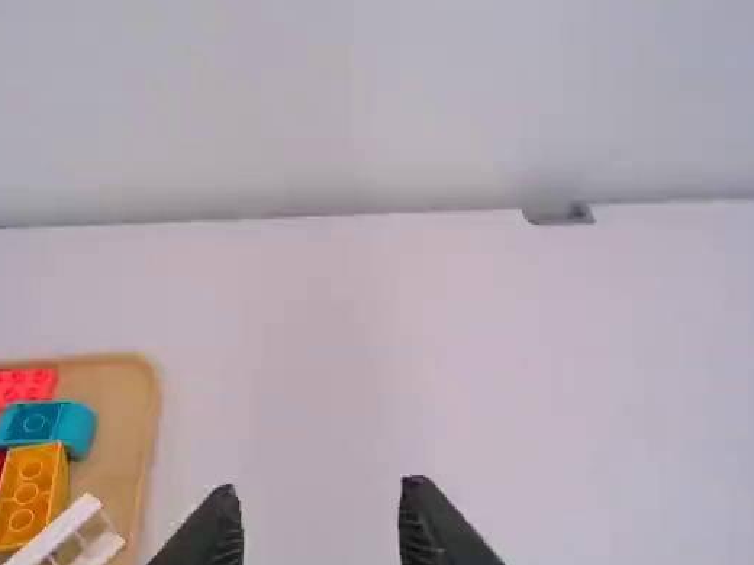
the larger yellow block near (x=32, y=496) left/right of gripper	left
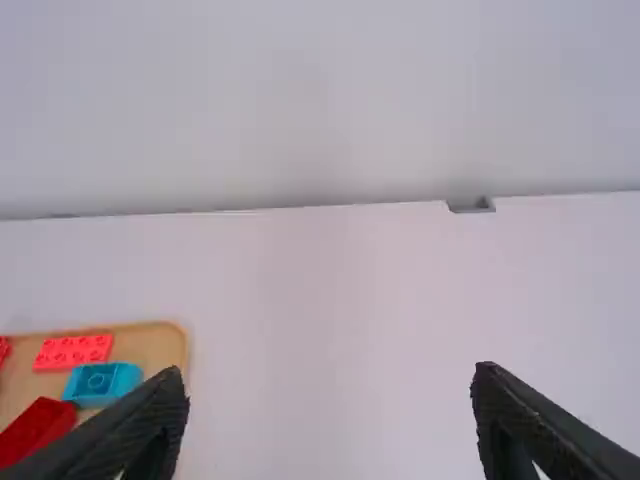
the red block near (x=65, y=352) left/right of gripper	left
